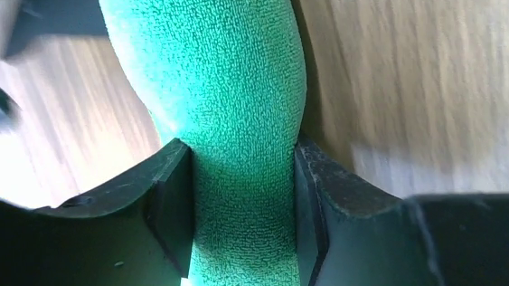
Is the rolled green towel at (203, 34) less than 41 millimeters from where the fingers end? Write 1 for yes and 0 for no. 0
